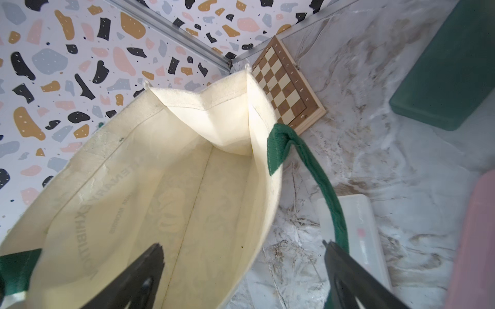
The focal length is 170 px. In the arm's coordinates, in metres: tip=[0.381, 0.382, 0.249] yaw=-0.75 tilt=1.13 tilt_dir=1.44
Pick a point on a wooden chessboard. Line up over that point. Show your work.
Wooden chessboard: at (298, 106)
Going straight down, the gripper lands at: (377, 236)
Gap right in the picture ≈ -0.070 m
Gap up in the picture ≈ 0.208 m
Picture right, in the arm's axes = (cos(yaw), sin(yaw)) = (cos(-0.75), sin(-0.75)) = (0.732, -0.682)
Picture up, in the arm's axes = (-sin(yaw), cos(yaw)) = (0.682, 0.732)
Move = gap right * picture right + gap up * picture up = -0.070 * (0.732, -0.682) + 0.208 * (0.682, 0.732) = (0.091, 0.200) m
Goal = tip + move = (0.381, 0.382) + (0.091, 0.200) = (0.472, 0.582) m
Distance to move = sqrt(0.091^2 + 0.200^2) = 0.220 m
Lined up before moving (within 0.02 m)? 0.220 >= 0.02, so no
